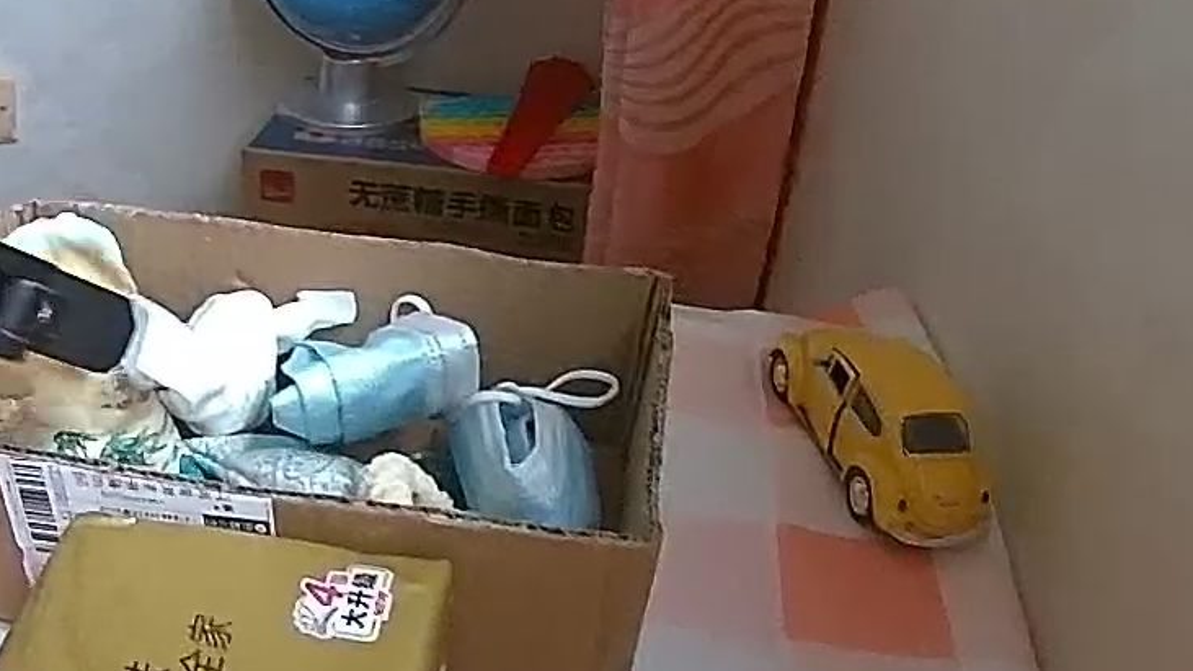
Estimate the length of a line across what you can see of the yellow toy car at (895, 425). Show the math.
True span ≈ 5.2 cm
Endpoints: (832, 467), (955, 387)
Span in the image = √((955 - 832)² + (467 - 387)²) = 147 px
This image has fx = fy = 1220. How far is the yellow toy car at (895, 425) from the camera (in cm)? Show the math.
Distance = focal length × true span / span in the image = 1220 × 5.2 / 147 = 43.2 cm
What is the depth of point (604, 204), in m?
0.92
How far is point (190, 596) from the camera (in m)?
0.26
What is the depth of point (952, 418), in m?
0.40
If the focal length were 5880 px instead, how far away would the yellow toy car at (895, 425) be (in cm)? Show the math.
Distance = focal length × true span / span in the image = 5880 × 5.2 / 147 = 208.0 cm
